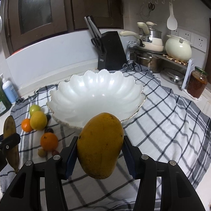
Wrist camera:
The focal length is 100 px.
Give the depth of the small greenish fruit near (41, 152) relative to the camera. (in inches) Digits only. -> 7.3
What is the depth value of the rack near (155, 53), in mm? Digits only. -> 444
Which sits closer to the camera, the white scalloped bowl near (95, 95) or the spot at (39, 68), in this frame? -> white scalloped bowl near (95, 95)
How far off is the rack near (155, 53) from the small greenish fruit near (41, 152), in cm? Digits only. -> 63.9
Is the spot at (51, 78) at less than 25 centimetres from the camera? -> no
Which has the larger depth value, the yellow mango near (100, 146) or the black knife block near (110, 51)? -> black knife block
